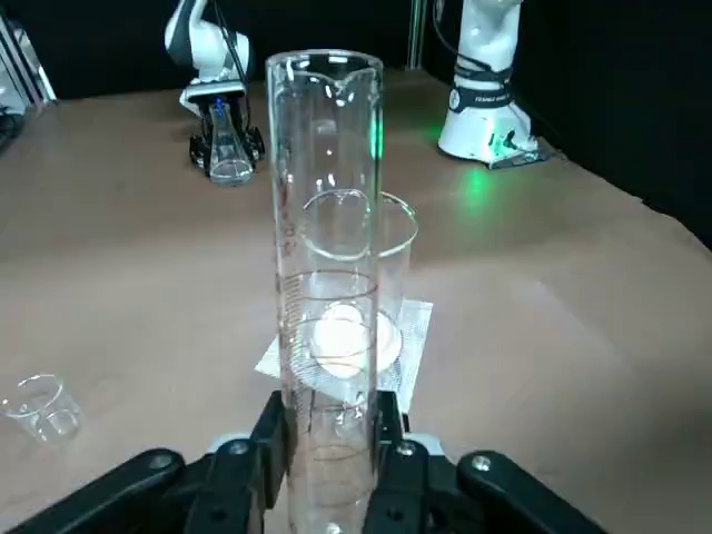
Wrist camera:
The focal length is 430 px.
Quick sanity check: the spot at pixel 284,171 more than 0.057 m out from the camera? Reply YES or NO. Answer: YES.
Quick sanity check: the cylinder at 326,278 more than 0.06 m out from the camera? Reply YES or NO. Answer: YES.
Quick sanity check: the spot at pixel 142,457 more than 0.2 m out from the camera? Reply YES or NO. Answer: NO.
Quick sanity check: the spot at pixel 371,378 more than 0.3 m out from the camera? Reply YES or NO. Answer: NO.
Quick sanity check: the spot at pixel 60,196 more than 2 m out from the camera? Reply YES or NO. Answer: NO.
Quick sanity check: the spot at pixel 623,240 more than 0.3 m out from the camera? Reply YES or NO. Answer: YES.
